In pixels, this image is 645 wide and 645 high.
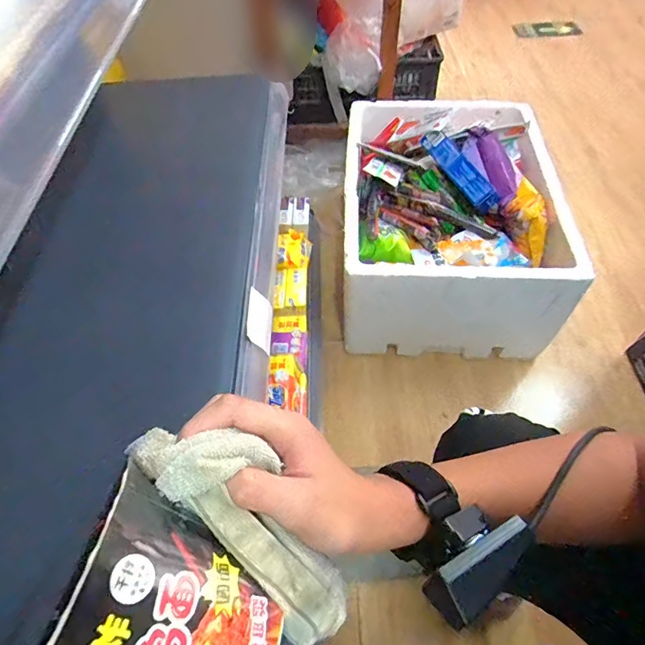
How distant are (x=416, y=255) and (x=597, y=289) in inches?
21.33

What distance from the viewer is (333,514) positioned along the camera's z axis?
0.248m

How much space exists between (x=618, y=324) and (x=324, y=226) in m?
0.781

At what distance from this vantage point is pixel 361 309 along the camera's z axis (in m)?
0.895

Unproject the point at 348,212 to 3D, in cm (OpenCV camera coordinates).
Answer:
(5.4, -22.4, 89.4)

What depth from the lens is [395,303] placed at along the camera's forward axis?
0.879 metres

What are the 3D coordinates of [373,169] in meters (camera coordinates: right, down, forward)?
(0.108, -0.324, 0.928)

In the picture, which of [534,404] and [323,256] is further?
[323,256]

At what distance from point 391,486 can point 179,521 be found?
0.130 meters

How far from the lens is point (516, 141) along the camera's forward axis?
982mm

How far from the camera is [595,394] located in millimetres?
966

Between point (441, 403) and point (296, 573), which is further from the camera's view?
point (441, 403)

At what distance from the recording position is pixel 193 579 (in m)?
0.203

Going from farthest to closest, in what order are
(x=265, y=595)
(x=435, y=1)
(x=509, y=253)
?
(x=435, y=1) → (x=509, y=253) → (x=265, y=595)

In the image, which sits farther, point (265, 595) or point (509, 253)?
point (509, 253)

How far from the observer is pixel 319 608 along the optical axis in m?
0.237

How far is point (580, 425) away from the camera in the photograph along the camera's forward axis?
937mm

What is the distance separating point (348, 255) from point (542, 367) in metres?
0.533

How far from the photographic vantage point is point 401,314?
0.909m

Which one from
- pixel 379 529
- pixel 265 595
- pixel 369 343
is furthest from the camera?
pixel 369 343

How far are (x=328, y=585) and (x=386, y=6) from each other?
1.239 meters

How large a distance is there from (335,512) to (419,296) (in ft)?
2.150

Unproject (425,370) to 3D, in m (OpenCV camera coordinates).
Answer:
(0.232, 0.108, 0.986)
